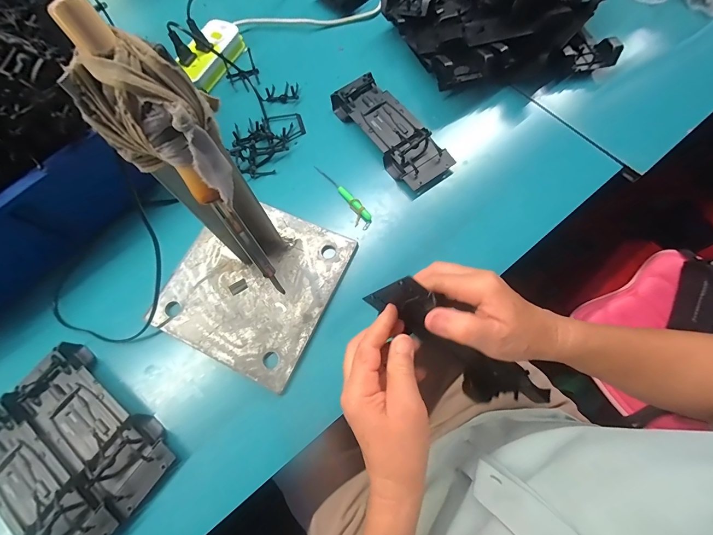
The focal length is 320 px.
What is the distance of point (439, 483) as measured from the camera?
0.363m

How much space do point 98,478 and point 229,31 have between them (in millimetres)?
622

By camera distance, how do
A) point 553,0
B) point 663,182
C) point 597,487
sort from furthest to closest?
1. point 663,182
2. point 553,0
3. point 597,487

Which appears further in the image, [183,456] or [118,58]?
[183,456]

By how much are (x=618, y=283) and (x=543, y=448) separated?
0.573 meters

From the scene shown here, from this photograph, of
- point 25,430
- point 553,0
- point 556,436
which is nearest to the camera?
point 556,436

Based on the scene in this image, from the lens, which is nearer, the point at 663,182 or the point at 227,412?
the point at 227,412

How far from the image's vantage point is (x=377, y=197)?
0.427 meters

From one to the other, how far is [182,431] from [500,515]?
0.312 metres

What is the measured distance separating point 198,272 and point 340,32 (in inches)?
17.63

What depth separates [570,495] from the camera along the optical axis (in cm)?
21.7

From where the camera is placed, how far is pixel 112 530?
29.8cm

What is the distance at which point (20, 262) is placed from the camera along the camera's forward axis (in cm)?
37.1

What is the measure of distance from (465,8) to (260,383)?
591 millimetres

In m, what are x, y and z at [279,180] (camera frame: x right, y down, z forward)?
(-0.107, -0.120, 0.443)

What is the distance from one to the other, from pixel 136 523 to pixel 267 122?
1.651 ft

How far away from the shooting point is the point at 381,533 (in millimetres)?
231

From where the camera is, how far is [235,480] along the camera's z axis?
34.0 cm

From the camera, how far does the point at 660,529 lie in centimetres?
17.7

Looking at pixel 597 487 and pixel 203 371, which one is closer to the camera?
pixel 597 487

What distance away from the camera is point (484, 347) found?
0.252 meters

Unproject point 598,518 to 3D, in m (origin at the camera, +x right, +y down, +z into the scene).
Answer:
(0.149, 0.155, 0.197)

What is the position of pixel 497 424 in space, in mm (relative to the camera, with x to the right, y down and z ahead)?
(171, 191, 389)
